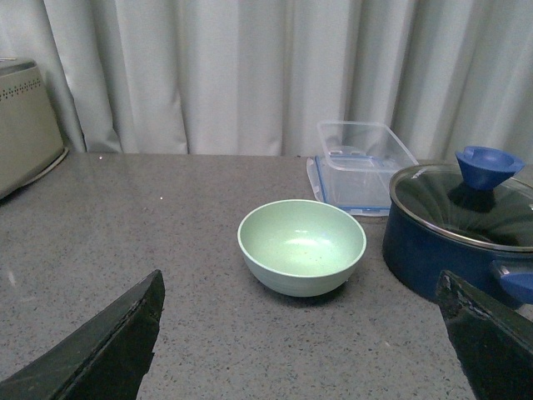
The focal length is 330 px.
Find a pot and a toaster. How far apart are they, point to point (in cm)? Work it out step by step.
Pot: pixel (439, 231), depth ≈ 31.1 cm
Toaster: pixel (32, 147), depth ≈ 58.0 cm
Gap in the image plane ≈ 59.1 cm
Depth gap = 58.0 − 31.1 = 26.9 cm
Distance = √(gap in the image plane² + depth gap²) = √(59.1² + 26.9²) = 64.9 cm
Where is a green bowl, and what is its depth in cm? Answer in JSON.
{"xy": [302, 246], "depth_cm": 41.7}
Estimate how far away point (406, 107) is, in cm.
67.9
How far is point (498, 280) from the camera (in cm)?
28.8
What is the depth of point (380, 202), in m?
0.499
